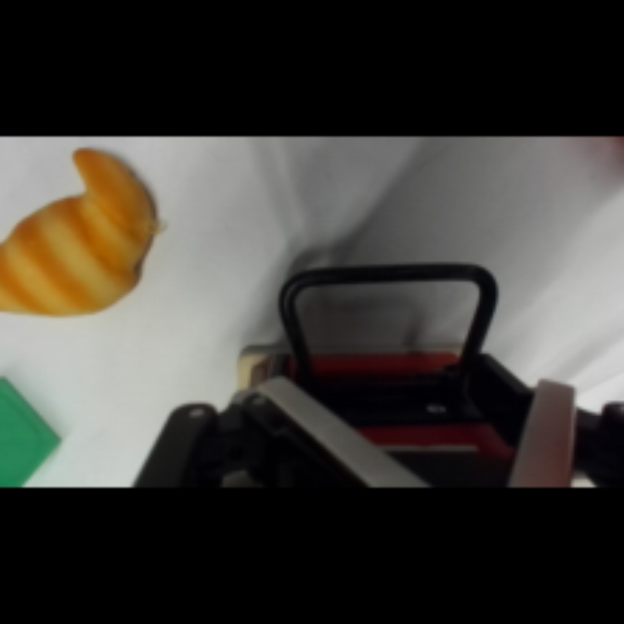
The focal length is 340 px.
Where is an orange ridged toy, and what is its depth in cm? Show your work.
Location: (76, 238)
Opposite edges: (27, 314), (138, 178)
Size in pixels = sqrt((138 - 27)^2 + (314 - 178)^2) = 176 px
True size: about 9.0 cm
Distance = focal length * true size / size in pixels = 340 * 9.0 / 176 = 17.4 cm
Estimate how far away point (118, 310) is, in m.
0.199
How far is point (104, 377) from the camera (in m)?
0.213
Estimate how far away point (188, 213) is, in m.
0.183
